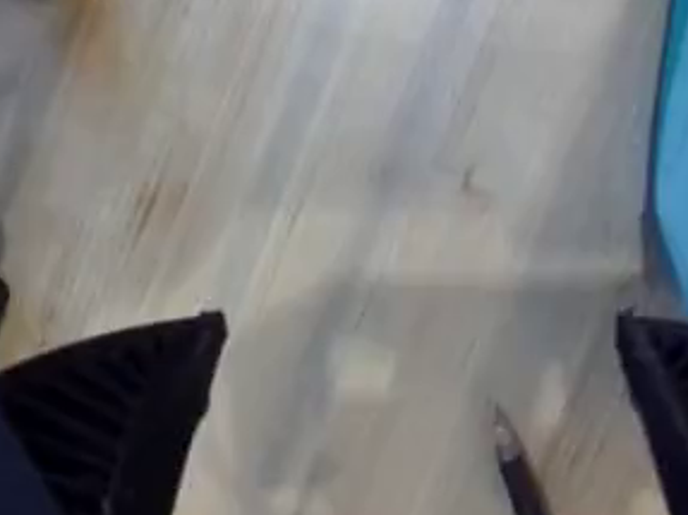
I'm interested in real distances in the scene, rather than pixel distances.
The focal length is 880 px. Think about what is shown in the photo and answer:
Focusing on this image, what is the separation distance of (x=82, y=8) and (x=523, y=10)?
0.628 ft

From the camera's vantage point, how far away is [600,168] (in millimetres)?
359

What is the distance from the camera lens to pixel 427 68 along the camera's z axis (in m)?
0.37

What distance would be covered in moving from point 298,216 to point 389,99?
0.06 metres

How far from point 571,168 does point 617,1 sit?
0.07 metres

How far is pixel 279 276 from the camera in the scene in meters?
0.39

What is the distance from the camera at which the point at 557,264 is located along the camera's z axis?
1.196ft

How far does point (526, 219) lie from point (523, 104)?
0.158 ft

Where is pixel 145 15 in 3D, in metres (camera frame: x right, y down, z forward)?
(-0.086, -0.105, 0.389)

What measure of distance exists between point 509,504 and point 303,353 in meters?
0.11

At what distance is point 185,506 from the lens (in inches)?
15.74

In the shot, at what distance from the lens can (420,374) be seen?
1.238 feet

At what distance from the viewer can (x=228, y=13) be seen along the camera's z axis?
0.38 metres

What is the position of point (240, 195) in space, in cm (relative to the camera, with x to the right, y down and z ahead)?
(-4.4, -2.7, 38.6)

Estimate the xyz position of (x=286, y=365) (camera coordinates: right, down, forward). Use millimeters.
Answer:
(-25, 47, 387)

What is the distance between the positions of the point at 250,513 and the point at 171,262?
0.12m

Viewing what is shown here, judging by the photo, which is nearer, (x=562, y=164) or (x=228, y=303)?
(x=562, y=164)

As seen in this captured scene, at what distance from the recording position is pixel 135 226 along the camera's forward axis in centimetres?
39.5

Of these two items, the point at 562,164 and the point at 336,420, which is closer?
the point at 562,164

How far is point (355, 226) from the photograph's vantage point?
378mm

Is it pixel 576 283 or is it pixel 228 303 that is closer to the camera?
pixel 576 283
